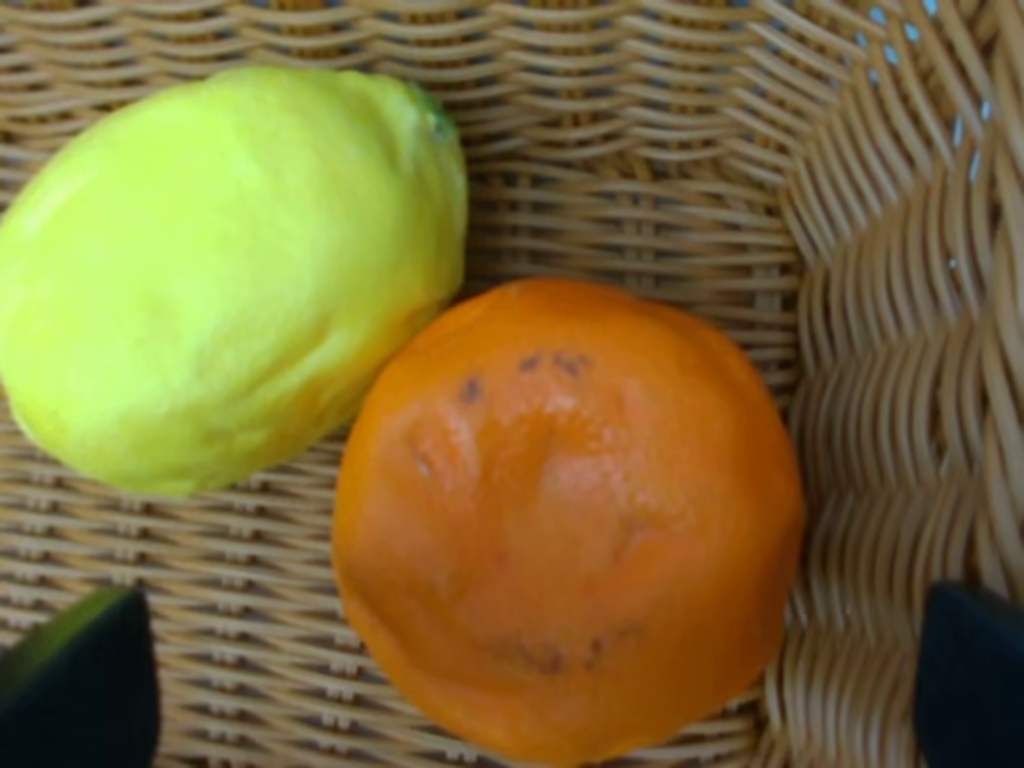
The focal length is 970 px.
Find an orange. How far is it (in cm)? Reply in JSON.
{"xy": [568, 512], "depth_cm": 13.0}
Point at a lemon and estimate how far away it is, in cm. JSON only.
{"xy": [208, 272], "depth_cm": 14.2}
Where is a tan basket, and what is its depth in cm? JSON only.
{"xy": [896, 320], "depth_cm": 15.4}
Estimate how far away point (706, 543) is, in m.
0.127
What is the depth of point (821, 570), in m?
0.168
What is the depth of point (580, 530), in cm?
12.9
